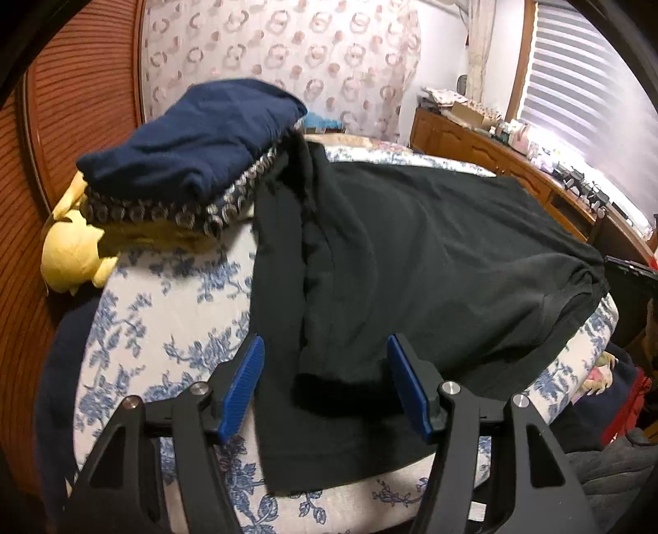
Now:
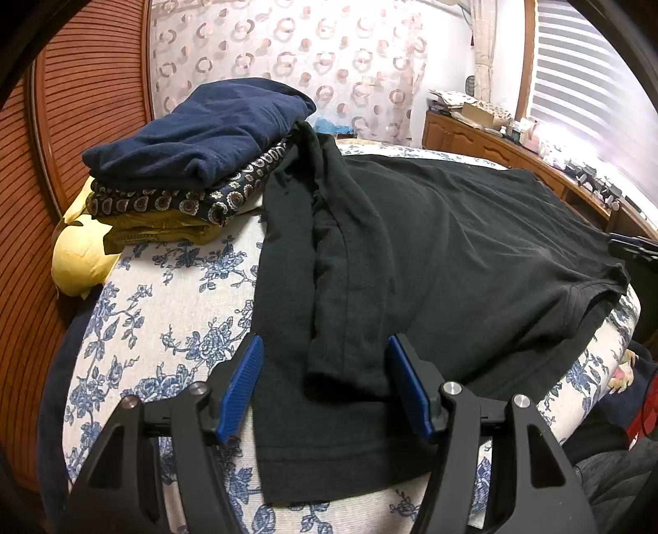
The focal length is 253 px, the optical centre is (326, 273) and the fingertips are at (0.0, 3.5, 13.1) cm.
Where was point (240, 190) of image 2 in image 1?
[234, 203]
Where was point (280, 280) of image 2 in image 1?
[273, 291]
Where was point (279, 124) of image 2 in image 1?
[270, 132]
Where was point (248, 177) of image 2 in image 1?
[241, 189]
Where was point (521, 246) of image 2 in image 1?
[500, 258]
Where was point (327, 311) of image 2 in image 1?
[315, 322]
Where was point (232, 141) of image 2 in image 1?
[227, 153]
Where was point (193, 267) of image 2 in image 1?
[189, 277]
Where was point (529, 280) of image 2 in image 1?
[503, 290]
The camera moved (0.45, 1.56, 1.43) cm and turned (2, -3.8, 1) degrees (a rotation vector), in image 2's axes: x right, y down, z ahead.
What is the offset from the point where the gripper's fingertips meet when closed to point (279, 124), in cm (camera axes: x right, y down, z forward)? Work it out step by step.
In image 1: (270, 132)
Lens distortion: too large to triangulate
Depth by eye: about 24.3 cm
Right of the camera: about -5.3 cm
Down from the camera: about -16.5 cm
Offset = (right, down, depth) - fingertips = (-5.3, -16.5, 24.3) - (0.0, 3.5, 13.1) = (-5.3, -20.0, 11.2) cm
Between the fingers? no
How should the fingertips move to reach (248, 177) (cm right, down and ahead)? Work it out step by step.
In image 1: (241, 189)
Lens distortion: small
With the camera's turn undone = (241, 189) rotated by (-2, 3.8, -1) degrees = (259, 202)
Disparity in y = 202 - 177 = 25 px
Pixels from centre = 202 - 273 = -71 px
Depth = (focal length * move down - pixels from centre * move ahead) / disparity = (253 * 1.56 - (-71) * 1.43) / 25 = (394.68 - (-101.53)) / 25 = 496.21 / 25 = 19.8 cm
Right of the camera: about -6.7 cm
Down from the camera: about -8.2 cm
Offset = (right, down, depth) - fingertips = (-6.7, -8.2, 19.8) - (0.0, 3.5, 13.1) = (-6.7, -11.7, 6.7) cm
Between the fingers? no
